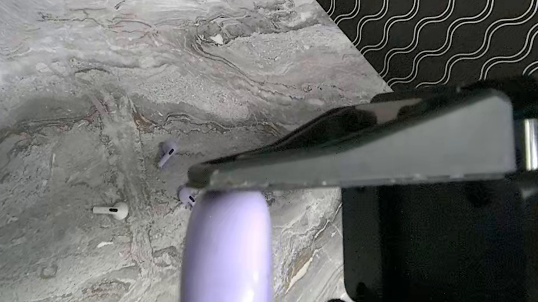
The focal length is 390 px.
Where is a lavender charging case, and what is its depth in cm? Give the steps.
Position in the image: (228, 287)
Edges: (179, 301), (272, 299)
Apparent size = sqrt((272 - 179)^2 + (301 - 299)^2) = 93 px
Actual size ≈ 2.1 cm
Depth = focal length * actual size / apparent size = 390 * 2.1 / 93 = 8.8 cm
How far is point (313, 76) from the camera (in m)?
0.647
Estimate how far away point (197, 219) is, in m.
0.093
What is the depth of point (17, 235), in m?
0.339
